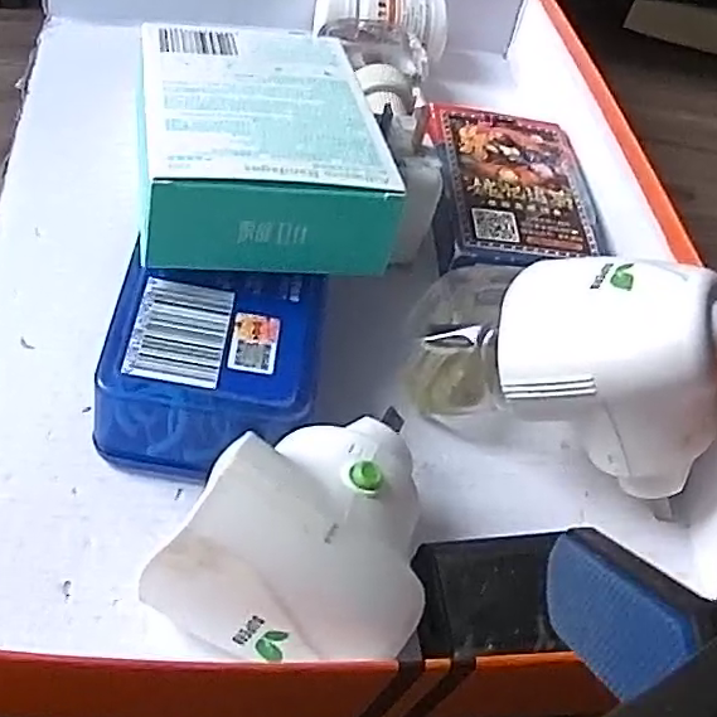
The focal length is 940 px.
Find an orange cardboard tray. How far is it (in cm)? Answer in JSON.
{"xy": [660, 213], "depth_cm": 29.1}
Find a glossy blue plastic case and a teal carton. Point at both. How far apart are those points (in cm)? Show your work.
Glossy blue plastic case: at (211, 362), depth ≈ 24.1 cm
Teal carton: at (261, 153), depth ≈ 24.7 cm
Gap across the image ≈ 5.7 cm
Depth gap = 24.7 - 24.1 = 0.6 cm
Total distance = √(gap across the image² + depth gap²) = √(5.7² + 0.6²) = 5.7 cm
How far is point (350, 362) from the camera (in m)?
0.286
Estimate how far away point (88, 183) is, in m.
0.332
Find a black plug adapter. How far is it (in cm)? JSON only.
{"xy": [488, 582], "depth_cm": 20.9}
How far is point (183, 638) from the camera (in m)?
0.222
